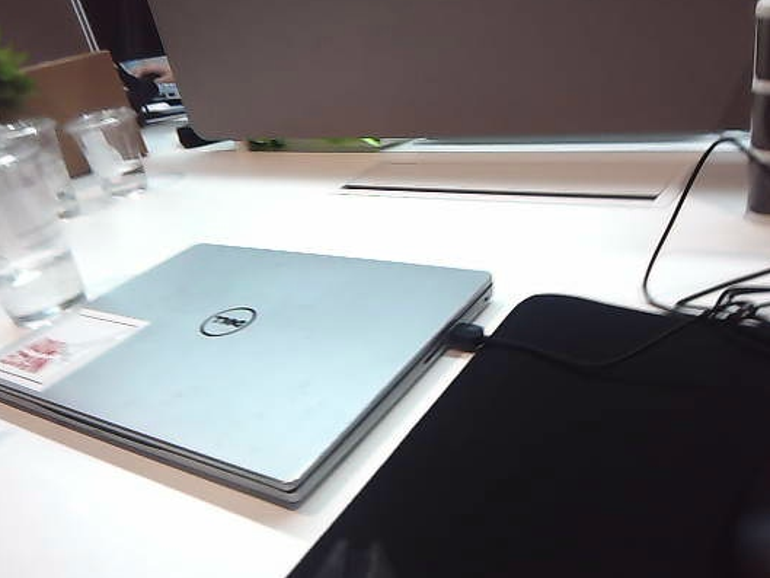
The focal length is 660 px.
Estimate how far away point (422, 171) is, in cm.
78.7
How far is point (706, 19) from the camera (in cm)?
60.4
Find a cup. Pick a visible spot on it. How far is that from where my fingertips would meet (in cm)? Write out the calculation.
Where the fingertips would meet: at (361, 571), depth: about 9.6 cm
Cup: at (105, 134), depth: about 89.5 cm
Forward = object depth - fingertip depth = 89.5 - 9.6 = 79.9 cm
Right of the fingertips: about -41.8 cm
Down from the fingertips: about -27.8 cm
Total distance = sqrt(forward^2 + right^2 + down^2) = sqrt(79.9^2 + (-41.8)^2 + (-27.8)^2) = 94.4 cm
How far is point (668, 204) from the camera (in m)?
0.575
